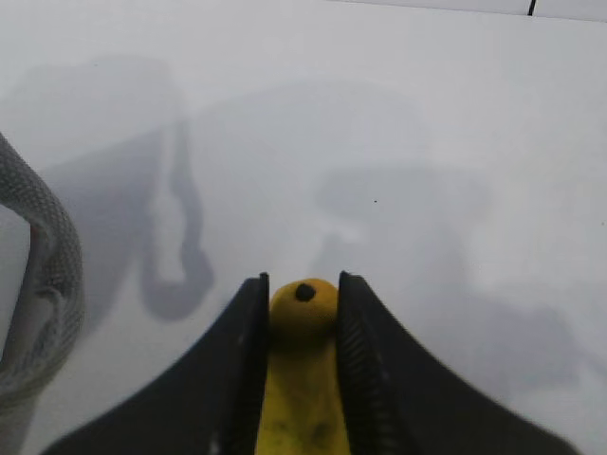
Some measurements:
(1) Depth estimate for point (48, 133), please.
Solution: 0.350 m
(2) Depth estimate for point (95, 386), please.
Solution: 0.212 m
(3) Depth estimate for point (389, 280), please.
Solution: 0.231 m
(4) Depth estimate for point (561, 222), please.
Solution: 0.240 m
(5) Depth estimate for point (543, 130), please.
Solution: 0.283 m
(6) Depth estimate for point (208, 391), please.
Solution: 0.071 m
